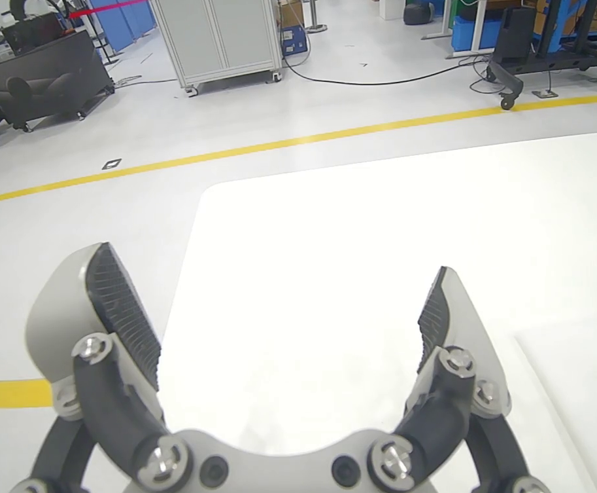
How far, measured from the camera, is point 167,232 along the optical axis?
1511mm

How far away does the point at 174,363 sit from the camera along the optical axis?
0.276 metres

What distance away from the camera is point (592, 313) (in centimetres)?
25.7

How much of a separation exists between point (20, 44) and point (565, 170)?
158.91 inches

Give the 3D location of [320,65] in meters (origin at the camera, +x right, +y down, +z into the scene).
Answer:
(0.195, -1.643, 2.855)

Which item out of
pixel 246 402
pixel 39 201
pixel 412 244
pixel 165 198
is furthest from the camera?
pixel 39 201

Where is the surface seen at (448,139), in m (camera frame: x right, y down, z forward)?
(0.813, -0.579, 1.708)

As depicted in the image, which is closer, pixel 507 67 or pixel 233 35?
pixel 507 67

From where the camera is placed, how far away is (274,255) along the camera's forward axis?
1.160ft

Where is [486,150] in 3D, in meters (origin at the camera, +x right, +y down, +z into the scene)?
(0.260, -0.132, 0.436)

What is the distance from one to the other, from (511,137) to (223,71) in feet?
7.357

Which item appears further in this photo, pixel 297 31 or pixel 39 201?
pixel 297 31

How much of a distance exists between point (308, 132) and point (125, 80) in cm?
304.1

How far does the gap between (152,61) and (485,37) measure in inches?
153.61

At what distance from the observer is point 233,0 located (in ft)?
7.618

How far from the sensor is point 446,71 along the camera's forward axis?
92.98 inches

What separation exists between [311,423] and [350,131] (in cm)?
190.8

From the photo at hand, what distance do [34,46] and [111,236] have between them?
256.9cm

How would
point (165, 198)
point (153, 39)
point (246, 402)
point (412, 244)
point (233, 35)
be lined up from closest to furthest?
point (246, 402) → point (412, 244) → point (165, 198) → point (233, 35) → point (153, 39)

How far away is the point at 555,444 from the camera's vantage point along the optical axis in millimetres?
198

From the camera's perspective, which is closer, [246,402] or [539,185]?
[246,402]

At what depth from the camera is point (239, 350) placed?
27.8 cm

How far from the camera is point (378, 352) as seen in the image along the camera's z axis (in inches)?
10.28
